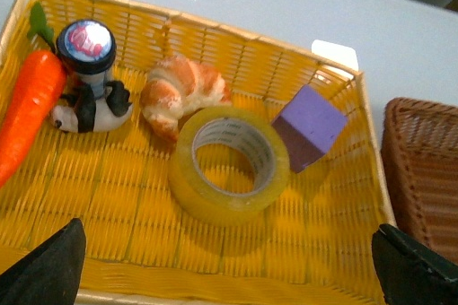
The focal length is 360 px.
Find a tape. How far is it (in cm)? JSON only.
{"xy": [240, 129], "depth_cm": 35.2}
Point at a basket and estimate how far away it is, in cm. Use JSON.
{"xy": [299, 262], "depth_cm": 34.5}
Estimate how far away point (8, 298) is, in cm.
6.9
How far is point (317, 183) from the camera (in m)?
0.392
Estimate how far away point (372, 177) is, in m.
0.356
